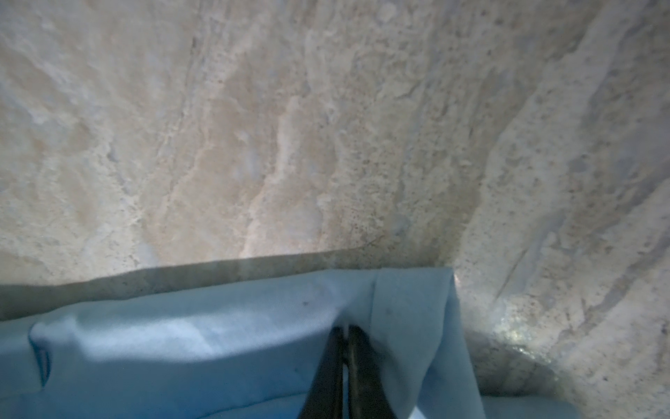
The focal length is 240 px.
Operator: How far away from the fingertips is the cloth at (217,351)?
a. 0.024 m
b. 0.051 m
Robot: b. 0.051 m
